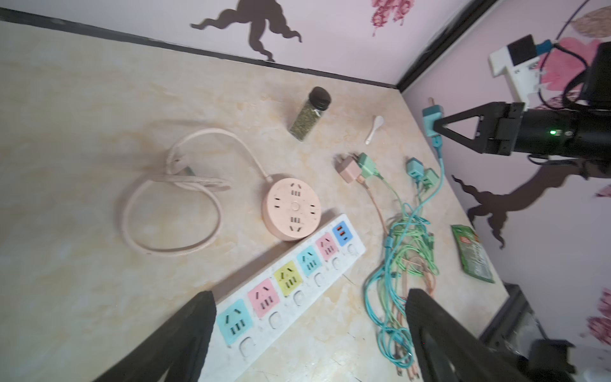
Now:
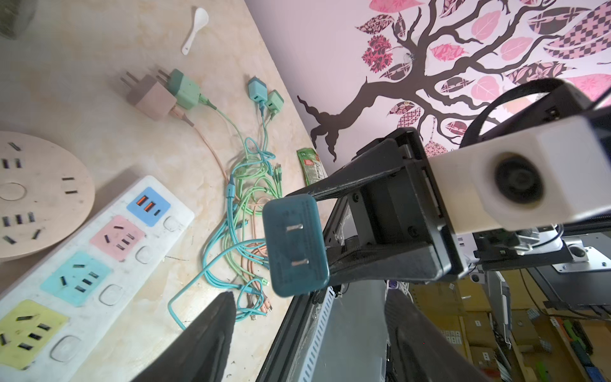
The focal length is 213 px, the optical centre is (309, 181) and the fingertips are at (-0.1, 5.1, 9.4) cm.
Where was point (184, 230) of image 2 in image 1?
[356, 259]
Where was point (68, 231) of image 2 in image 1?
[309, 232]
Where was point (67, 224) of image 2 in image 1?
[309, 229]
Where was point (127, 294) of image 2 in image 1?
[325, 284]
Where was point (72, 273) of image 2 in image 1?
[307, 256]
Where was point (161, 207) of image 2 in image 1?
[348, 236]
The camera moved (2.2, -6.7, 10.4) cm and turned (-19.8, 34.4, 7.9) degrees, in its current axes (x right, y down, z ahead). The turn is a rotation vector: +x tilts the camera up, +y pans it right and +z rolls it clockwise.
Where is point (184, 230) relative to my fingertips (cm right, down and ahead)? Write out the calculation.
Same point in image 1: (356, 259)
Lens distortion: small, but non-square pixels can throw off triangulation
Depth by eye ≈ 28.1 cm
Right of the camera ≈ -16.4 cm
Down from the camera ≈ 6.0 cm
Offset = (right, down, depth) - fingertips = (-16.4, 6.0, 28.1) - (-0.1, 5.1, 9.4) = (-16.3, 0.9, 18.7) cm
Between the fingers? no
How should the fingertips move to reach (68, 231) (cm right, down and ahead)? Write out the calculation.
Same point in image 1: (309, 232)
Lens distortion: small
Corrected for the turn = (309, 232) rotated by (19.8, -34.4, -7.9) degrees = (168, 167)
Disparity in x = 168 - 68 = 100 px
Pixels from centre = 168 - 309 = -141 px
Depth = (focal length * move right - pixels from centre * move ahead) / disparity = (213 * 2.2 - (-141) * 10.4) / 100 = (468.6 - (-1466.4)) / 100 = 1935 / 100 = 19.4 cm
Right of the camera ≈ -21.9 cm
Down from the camera ≈ 4.2 cm
Offset = (right, down, depth) - fingertips = (-21.9, 4.2, 19.4) - (-0.1, 5.1, 9.4) = (-21.8, -0.9, 10.0) cm
Between the fingers? no
